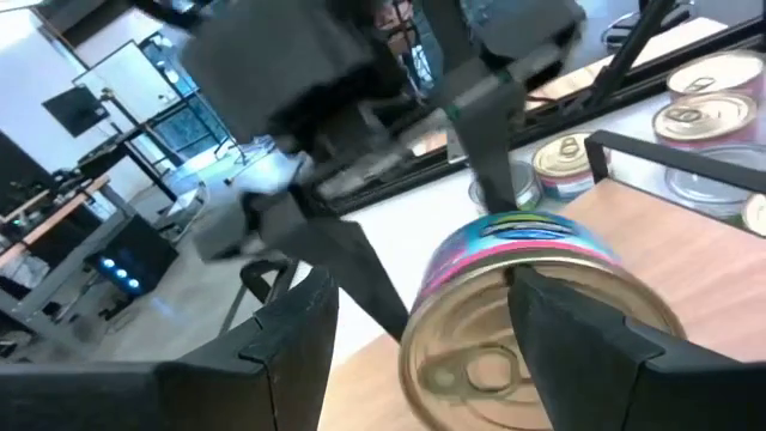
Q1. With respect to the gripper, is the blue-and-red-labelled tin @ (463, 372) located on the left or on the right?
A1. Right

